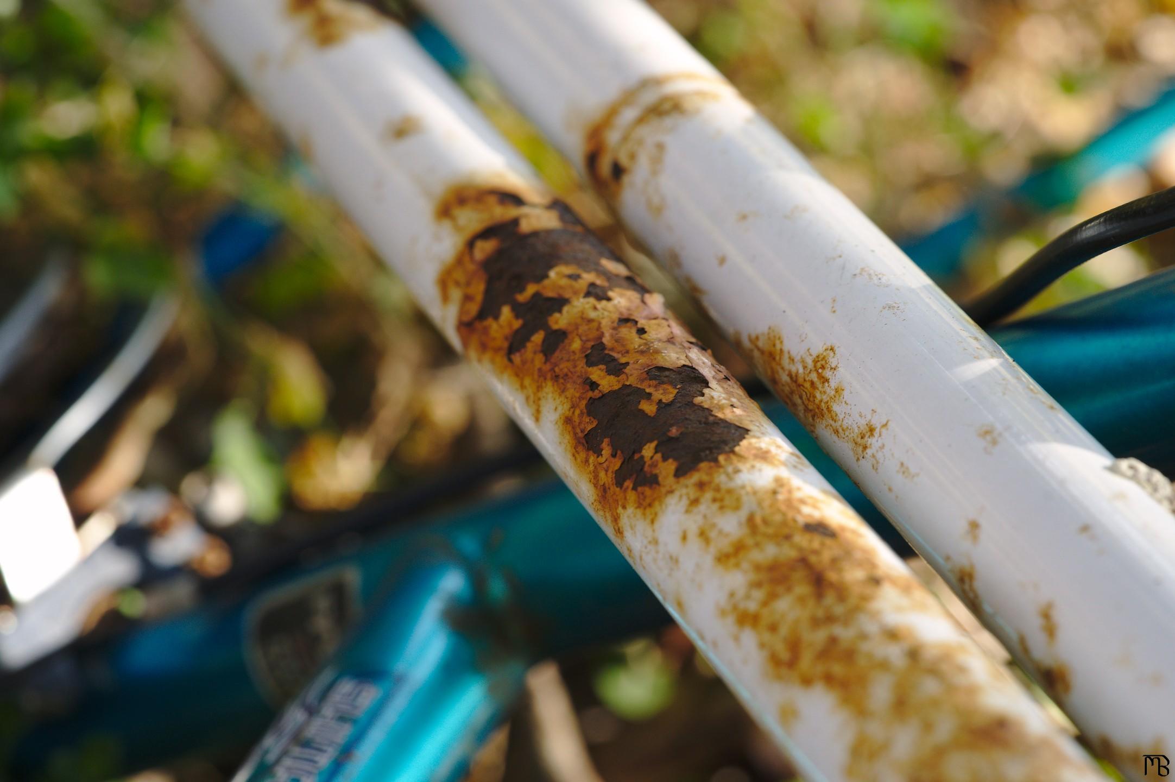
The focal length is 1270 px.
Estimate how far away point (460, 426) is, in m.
0.47
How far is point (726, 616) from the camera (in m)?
0.17
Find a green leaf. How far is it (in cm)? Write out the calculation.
Location: (248, 460)
Endpoints: (225, 408), (274, 519)
Apparent size = √((274 - 225)² + (519 - 408)²) = 121 px
Real size ≈ 4.0 cm
Distance from the camera = focal length · real size / apparent size = 1270 · 4.0 / 121 = 42.0 cm
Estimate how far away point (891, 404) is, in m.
0.18
